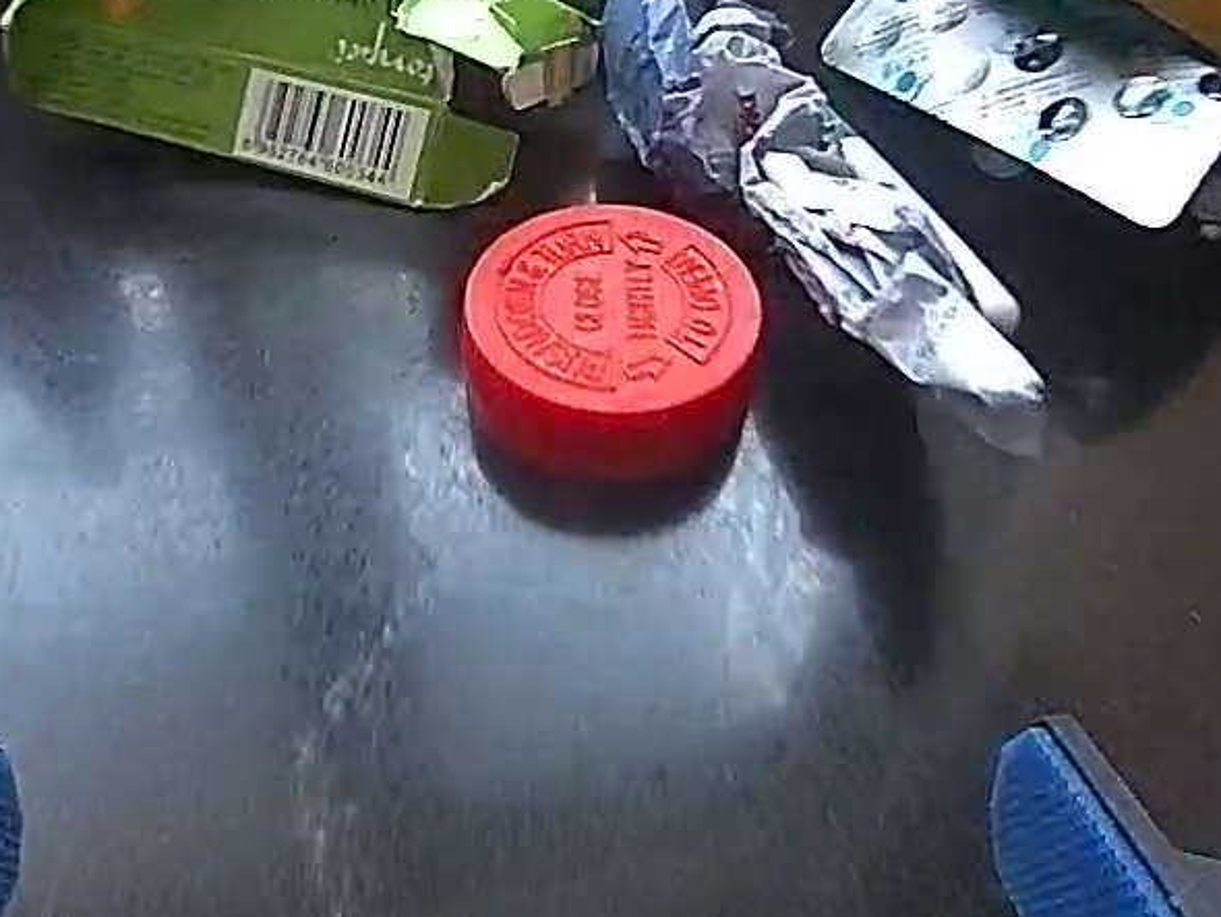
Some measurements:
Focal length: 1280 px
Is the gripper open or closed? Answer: The gripper is open.
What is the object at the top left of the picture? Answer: A flattened green carton
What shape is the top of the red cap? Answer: Round
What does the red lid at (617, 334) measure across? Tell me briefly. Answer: About 1.9 inches.
